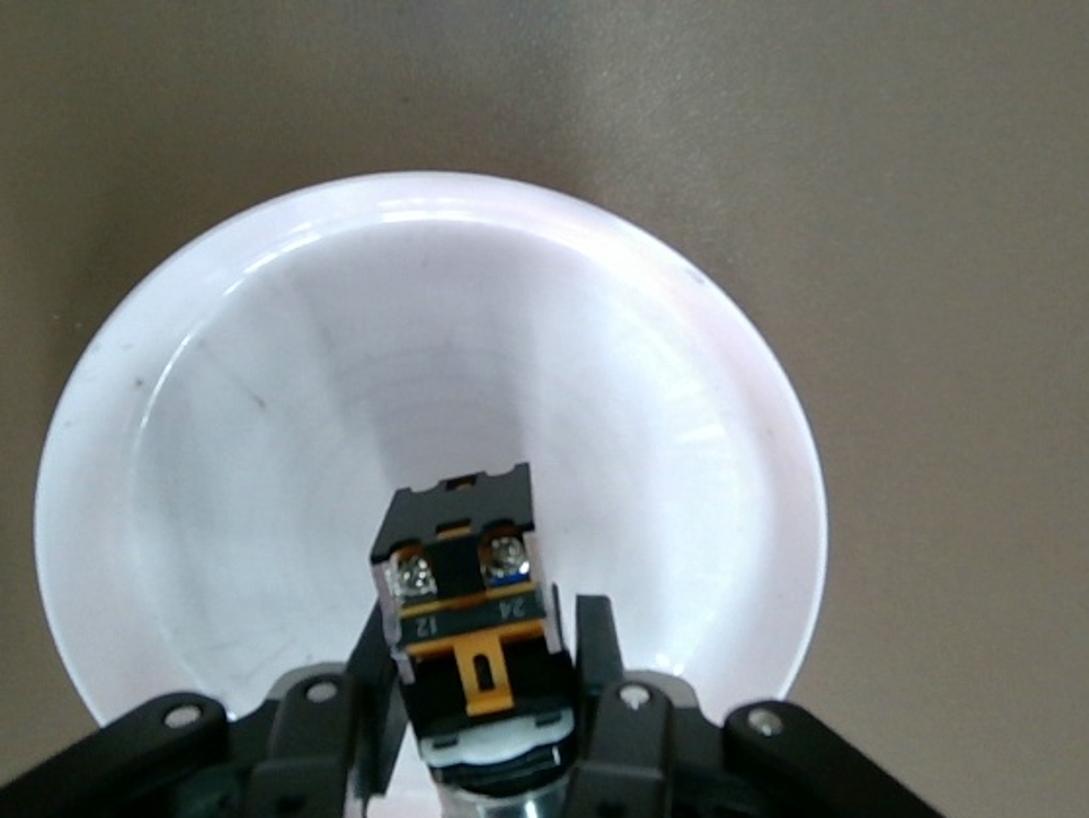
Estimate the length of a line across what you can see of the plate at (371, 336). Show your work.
Physical span ≈ 17.5 cm
Opposite edges: (45, 449), (812, 444)
Span in pixels = √((812 − 45)² + (449 − 444)²) = 767 px
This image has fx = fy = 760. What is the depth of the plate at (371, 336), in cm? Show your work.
Distance = focal length × physical span / span in pixels = 760 × 17.5 / 767 = 17.3 cm
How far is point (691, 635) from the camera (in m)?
0.197
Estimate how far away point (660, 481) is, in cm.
18.7
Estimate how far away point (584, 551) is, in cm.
19.2
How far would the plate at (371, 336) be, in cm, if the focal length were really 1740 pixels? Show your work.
Distance = focal length × physical span / span in pixels = 1740 × 17.5 / 767 = 39.7 cm
